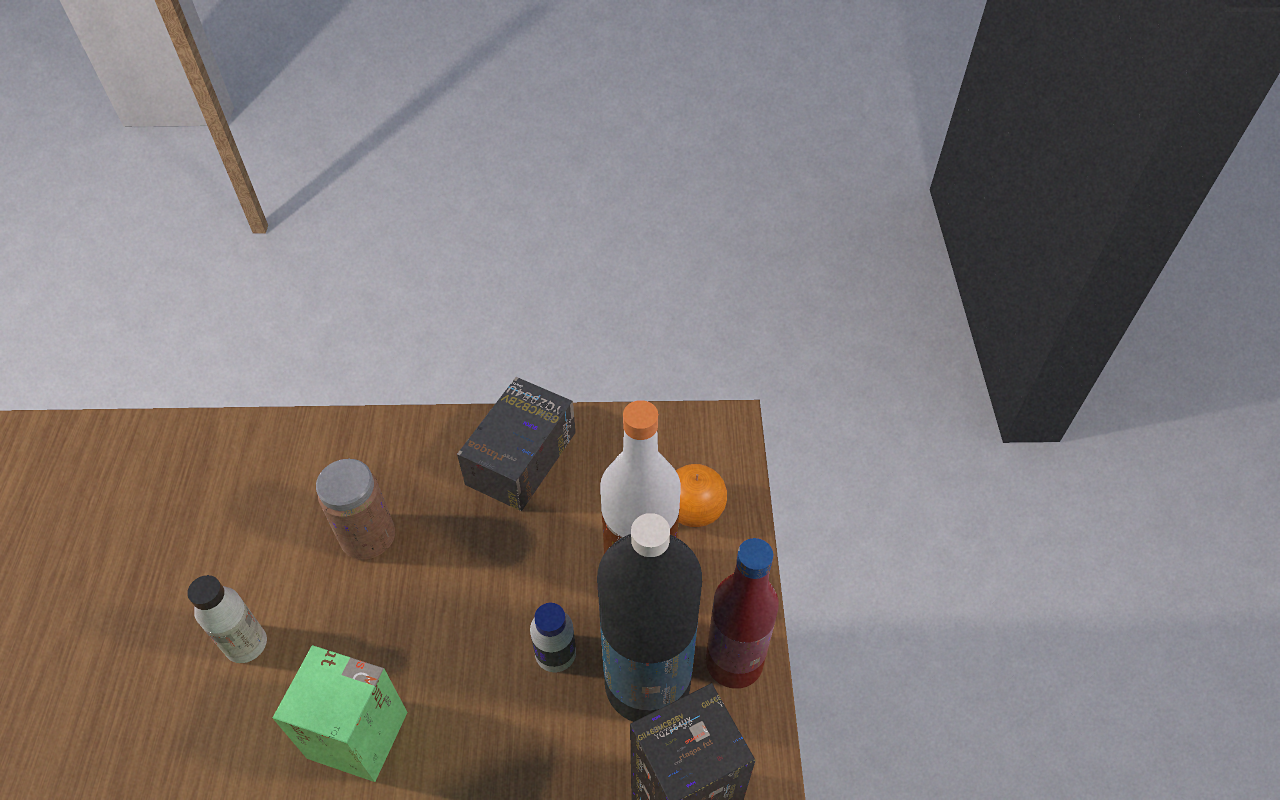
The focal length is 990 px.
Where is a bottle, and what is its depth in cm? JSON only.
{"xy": [226, 619], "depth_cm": 95.7}
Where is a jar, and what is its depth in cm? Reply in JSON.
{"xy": [355, 508], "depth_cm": 101.8}
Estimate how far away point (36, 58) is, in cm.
302.0
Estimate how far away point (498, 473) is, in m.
1.089
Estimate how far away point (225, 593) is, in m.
0.955
